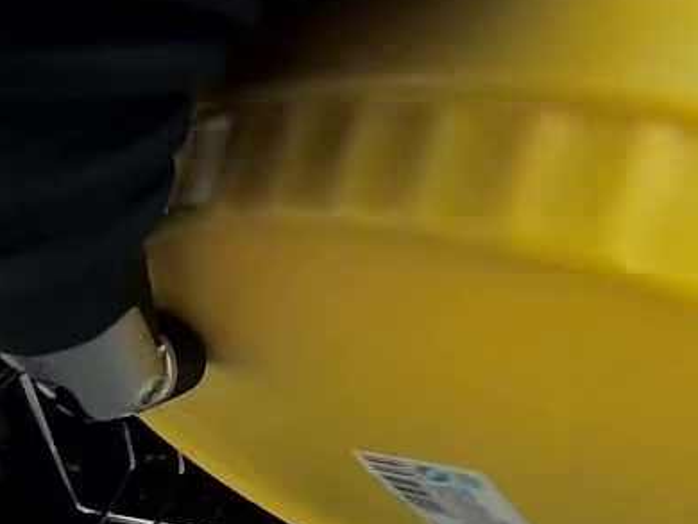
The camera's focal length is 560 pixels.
**Question:** Does the gap between the lens and point x=195, y=179 exceed 2in?
**Answer:** yes

**Question:** I'd like the distance from the camera to point x=163, y=347.
**Answer:** roughly 4in

**Question:** Roughly how far is point x=503, y=270 from point x=194, y=156 in the actual scene?
**Answer:** roughly 2in

**Question:** Please report the distance between the lens and point x=376, y=122.
**Answer:** roughly 3in

**Question:** From the viewpoint of this shot, is point x=263, y=338 under 8.1in away?
**Answer:** yes

**Question:** Tell me the distance from the viewpoint to point x=503, y=270.
**Answer:** roughly 3in

**Question:** Let me check the distance from point x=612, y=449 to point x=195, y=179.
**Answer:** roughly 3in

